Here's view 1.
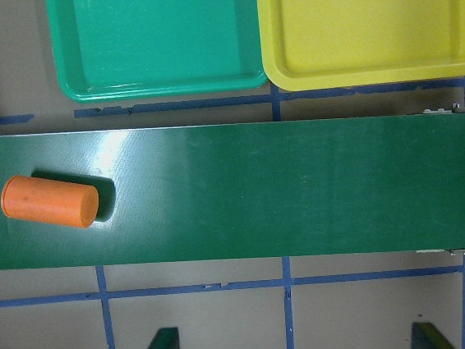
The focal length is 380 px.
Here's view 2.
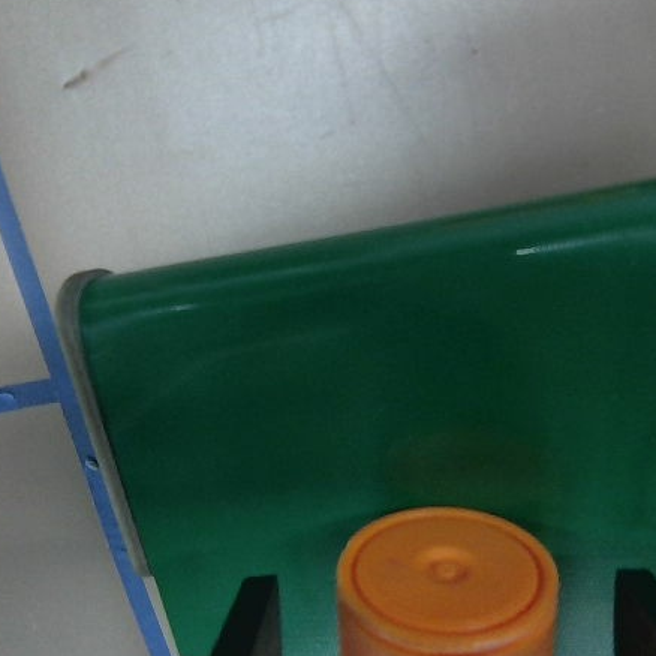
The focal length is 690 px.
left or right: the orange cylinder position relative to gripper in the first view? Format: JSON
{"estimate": "left"}

